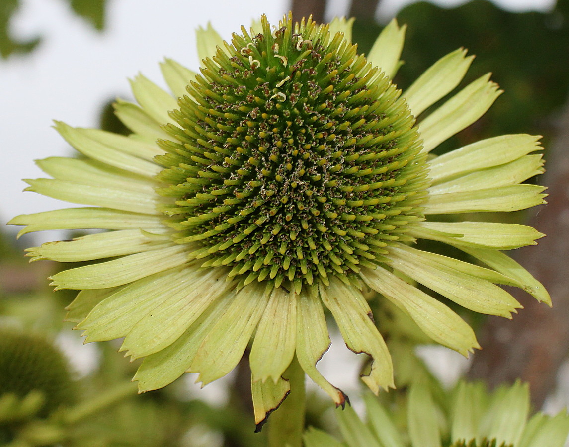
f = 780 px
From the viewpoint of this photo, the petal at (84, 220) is 11.5cm away.
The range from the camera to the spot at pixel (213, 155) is 11.3cm.
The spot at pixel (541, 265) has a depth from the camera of 15.2cm.
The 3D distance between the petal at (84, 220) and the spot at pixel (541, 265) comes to 8.8cm.
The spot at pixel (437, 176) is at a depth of 12.1cm.
